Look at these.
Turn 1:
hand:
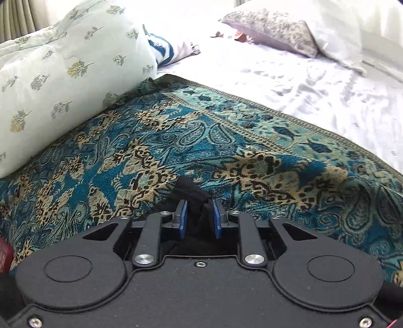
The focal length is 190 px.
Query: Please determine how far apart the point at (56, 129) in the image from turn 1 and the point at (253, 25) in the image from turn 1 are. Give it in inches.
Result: 29.0
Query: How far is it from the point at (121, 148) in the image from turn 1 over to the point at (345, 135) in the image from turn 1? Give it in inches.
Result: 12.9
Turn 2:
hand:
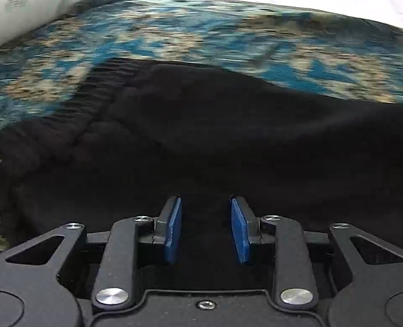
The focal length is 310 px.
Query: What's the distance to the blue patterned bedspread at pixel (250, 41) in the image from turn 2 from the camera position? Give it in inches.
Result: 14.1
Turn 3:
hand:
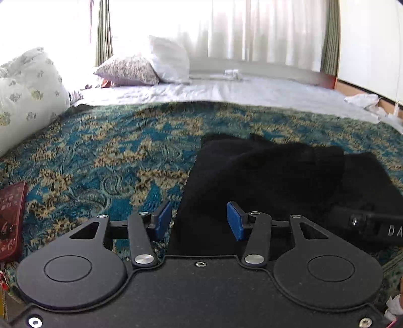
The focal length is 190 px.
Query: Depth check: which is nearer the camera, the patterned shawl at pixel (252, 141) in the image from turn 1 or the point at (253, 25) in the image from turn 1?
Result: patterned shawl at pixel (252, 141) in the image from turn 1
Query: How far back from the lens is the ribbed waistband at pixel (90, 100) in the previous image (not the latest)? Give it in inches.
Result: 8.3
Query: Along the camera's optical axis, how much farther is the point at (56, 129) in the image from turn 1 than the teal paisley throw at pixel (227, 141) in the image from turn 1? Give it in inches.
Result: 2.5
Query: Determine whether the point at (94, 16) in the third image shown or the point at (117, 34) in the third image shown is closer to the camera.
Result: point at (94, 16) in the third image shown
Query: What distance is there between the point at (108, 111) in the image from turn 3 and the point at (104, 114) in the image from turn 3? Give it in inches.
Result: 1.4
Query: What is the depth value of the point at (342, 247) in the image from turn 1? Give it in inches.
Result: 2.1
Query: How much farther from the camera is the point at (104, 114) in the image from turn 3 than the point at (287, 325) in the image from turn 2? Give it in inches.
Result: 18.6
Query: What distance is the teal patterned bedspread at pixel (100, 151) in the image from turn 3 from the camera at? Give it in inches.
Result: 13.1
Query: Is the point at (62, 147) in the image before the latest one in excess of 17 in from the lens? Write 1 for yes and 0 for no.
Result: 0
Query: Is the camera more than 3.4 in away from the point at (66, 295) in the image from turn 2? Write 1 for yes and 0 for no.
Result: 0
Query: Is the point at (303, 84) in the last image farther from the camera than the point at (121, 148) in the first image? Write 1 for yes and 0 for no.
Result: 1
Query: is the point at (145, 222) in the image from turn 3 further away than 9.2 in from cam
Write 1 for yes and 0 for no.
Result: 0
